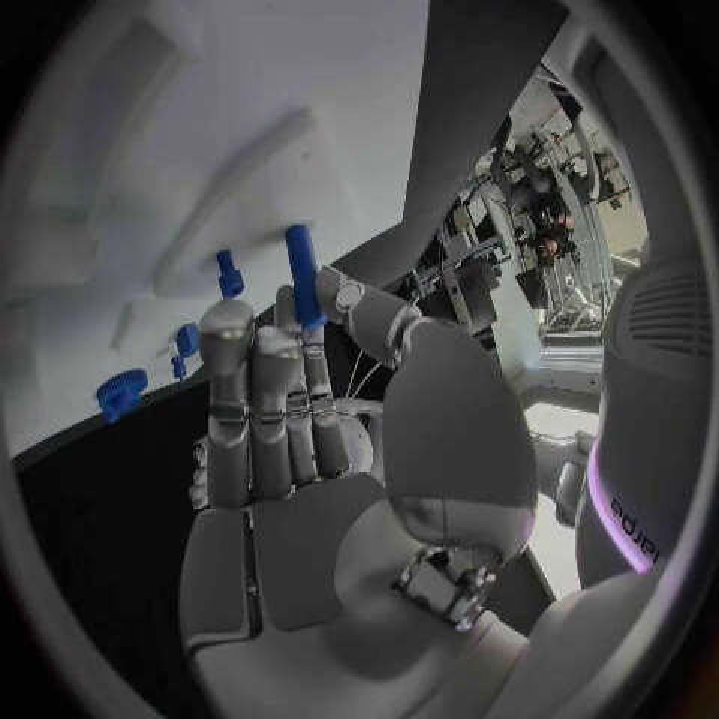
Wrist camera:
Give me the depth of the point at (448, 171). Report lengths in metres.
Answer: Approximately 0.137 m
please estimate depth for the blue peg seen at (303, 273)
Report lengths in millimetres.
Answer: Approximately 108 mm
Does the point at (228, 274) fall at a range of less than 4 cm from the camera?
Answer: No
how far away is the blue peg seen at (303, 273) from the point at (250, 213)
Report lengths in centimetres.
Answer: Approximately 3.9 cm
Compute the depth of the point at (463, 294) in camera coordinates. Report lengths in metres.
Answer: Approximately 1.151 m
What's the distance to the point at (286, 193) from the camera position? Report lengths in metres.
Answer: Approximately 0.082 m
